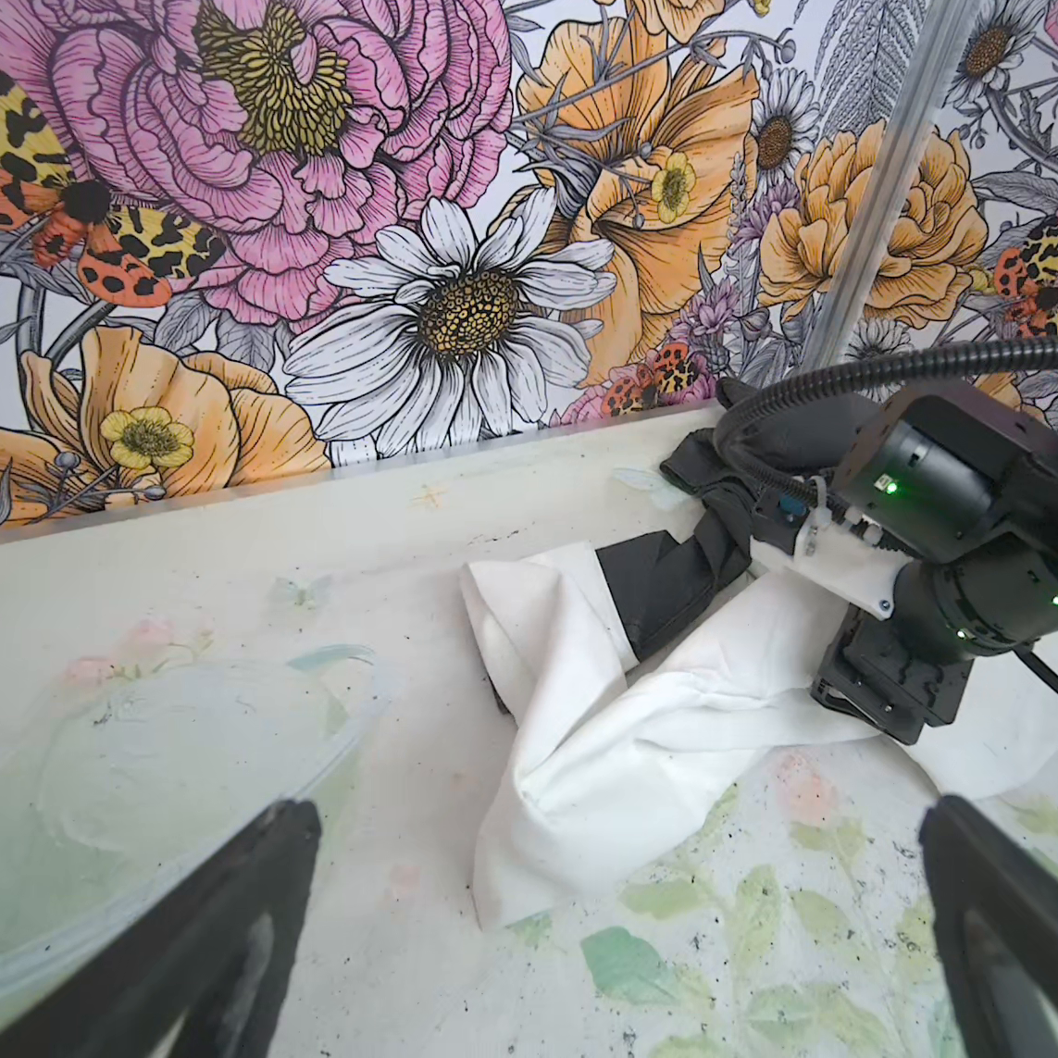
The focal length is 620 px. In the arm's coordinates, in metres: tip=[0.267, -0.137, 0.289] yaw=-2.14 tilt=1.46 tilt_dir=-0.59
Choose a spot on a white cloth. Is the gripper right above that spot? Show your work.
White cloth: pixel (627, 759)
Spot straight below the gripper: below the image
Error right in the image ≈ 0.036 m
Error up in the image ≈ 0.141 m
Image right, in the arm's axes = (cos(yaw), sin(yaw)) = (cos(-2.14), sin(-2.14)) = (-0.539, -0.842)
Image up, in the arm's axes = (-sin(yaw), cos(yaw)) = (0.842, -0.539)
Move = error right × image right + error up × image up = 0.036 × (-0.539, -0.842) + 0.141 × (0.842, -0.539) = (0.099, -0.106) m
Target = tip + move = (0.267, -0.137) + (0.099, -0.106) = (0.366, -0.243) m
Length of the move = √(0.099² + (-0.106)²) = 0.145 m
Lined up (within 0.02 m)? 0.145 ≥ 0.02, so no
